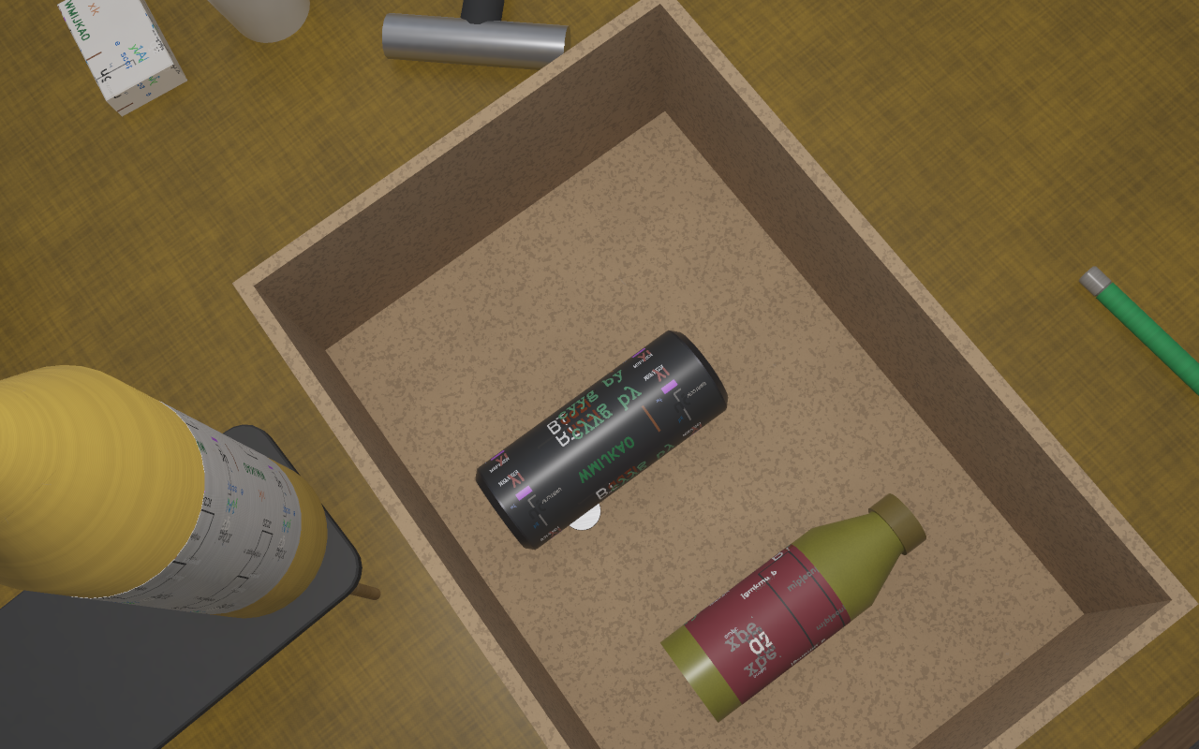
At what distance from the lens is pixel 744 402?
0.661m

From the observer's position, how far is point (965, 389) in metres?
0.564

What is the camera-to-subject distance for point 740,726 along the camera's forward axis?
0.619m

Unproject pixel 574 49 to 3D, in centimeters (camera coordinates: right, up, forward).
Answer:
(-1.2, 16.2, 59.2)

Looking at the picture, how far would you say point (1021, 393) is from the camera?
0.654 meters

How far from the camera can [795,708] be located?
24.37 inches

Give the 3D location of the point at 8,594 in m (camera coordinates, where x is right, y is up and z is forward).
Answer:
(-0.332, -0.124, 0.668)

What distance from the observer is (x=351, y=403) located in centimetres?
62.6

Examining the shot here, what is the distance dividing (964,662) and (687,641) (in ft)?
0.493

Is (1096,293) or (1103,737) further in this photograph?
(1096,293)

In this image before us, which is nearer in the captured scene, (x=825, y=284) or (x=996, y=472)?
(x=996, y=472)

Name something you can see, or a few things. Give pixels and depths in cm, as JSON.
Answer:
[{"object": "bottle", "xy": [791, 605], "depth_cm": 58.4}, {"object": "hammer", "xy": [474, 38], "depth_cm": 70.4}]

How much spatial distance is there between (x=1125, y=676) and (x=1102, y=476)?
10.5cm

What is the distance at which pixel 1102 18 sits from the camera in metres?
0.705

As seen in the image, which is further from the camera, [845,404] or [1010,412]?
[845,404]

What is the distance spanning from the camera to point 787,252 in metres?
0.673

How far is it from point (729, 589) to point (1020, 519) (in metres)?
0.155

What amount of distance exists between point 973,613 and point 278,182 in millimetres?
469
